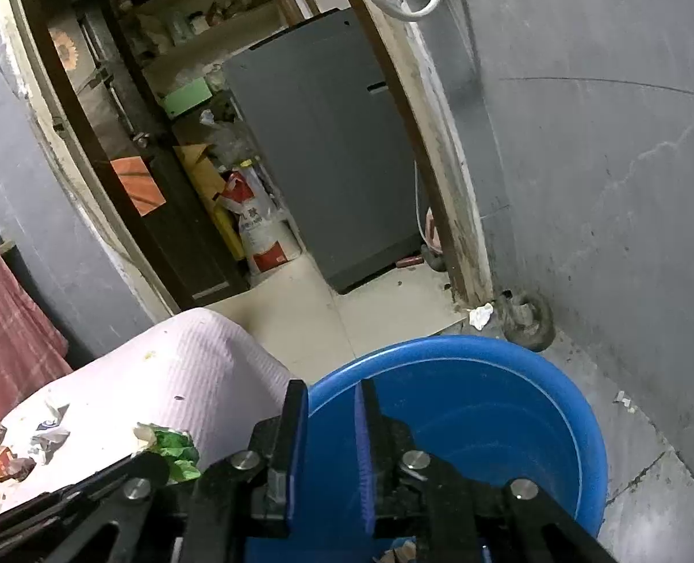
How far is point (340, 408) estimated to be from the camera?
0.313m

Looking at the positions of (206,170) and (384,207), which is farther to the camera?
(206,170)

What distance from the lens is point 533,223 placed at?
0.689m

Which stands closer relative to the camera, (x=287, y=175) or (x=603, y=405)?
(x=603, y=405)

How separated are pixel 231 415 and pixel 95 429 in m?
0.119

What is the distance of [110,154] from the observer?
1173mm

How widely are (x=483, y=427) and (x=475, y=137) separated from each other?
1.969 ft

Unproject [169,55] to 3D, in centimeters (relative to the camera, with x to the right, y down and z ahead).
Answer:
(-90.2, -121.3, 140.2)

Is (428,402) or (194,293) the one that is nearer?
(428,402)

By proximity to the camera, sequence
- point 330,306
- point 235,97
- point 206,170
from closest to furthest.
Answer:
point 235,97
point 330,306
point 206,170

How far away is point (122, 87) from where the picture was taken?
107.3cm

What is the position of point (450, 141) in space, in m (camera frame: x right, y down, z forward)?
(0.217, -0.294, 0.675)

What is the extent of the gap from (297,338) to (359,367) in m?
0.847

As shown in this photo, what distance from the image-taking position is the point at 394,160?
3.463 feet

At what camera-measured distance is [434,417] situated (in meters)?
0.323

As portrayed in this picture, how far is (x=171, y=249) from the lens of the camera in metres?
1.411

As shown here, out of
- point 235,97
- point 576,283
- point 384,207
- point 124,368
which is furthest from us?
point 384,207

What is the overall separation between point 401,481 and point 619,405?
2.413ft

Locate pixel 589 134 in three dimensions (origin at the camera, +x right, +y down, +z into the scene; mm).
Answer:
(372, -230, 411)

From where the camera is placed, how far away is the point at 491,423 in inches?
11.32

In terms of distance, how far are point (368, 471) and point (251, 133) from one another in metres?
0.995

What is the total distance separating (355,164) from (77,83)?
4.110 feet

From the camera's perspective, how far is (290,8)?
4.568 feet
